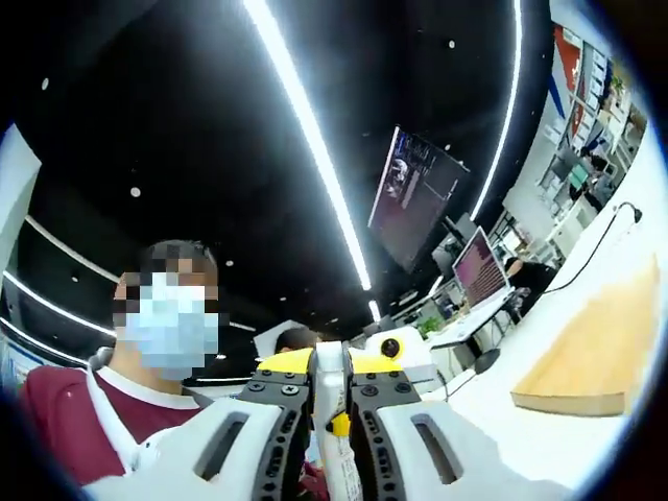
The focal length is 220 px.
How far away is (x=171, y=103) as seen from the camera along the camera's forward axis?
1208 millimetres

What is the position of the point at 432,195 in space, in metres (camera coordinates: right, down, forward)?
(0.406, -0.218, 0.797)

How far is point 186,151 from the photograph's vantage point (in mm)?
1618

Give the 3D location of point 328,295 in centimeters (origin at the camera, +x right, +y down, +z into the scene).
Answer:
(-5.7, 97.2, 463.5)

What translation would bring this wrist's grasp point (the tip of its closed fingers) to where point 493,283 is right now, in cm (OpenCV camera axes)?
(62.0, 7.4, 55.5)

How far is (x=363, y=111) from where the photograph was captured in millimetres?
2086

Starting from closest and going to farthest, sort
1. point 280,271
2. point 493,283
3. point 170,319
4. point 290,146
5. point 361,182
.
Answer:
point 170,319 < point 493,283 < point 290,146 < point 361,182 < point 280,271

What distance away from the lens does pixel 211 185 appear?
2.001m

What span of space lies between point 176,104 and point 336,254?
10.208 ft

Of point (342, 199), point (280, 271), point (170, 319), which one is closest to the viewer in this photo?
point (170, 319)

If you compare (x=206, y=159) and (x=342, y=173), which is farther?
(x=342, y=173)

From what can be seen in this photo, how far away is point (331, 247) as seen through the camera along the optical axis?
11.436 feet

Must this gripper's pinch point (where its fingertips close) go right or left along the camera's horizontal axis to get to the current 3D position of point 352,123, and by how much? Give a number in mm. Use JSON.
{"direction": "right", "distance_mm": 227}

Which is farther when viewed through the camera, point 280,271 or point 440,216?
point 280,271

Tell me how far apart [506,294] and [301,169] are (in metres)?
2.224

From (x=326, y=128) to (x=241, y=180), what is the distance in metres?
1.059

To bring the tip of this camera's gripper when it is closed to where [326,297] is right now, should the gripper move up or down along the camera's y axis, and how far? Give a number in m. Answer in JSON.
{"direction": "down", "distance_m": 0.966}

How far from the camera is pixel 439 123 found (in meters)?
2.448

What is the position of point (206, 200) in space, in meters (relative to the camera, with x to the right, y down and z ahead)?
(-1.368, -0.542, 2.102)

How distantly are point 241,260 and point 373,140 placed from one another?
2389 mm

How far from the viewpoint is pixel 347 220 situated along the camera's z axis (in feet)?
9.107

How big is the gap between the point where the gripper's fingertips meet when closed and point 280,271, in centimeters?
346.7

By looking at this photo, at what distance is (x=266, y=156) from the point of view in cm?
203.8

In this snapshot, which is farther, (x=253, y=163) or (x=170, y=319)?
(x=253, y=163)

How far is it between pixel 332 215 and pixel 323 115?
136.6cm

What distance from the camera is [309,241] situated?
3.206m

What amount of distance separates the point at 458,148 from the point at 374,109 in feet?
5.854
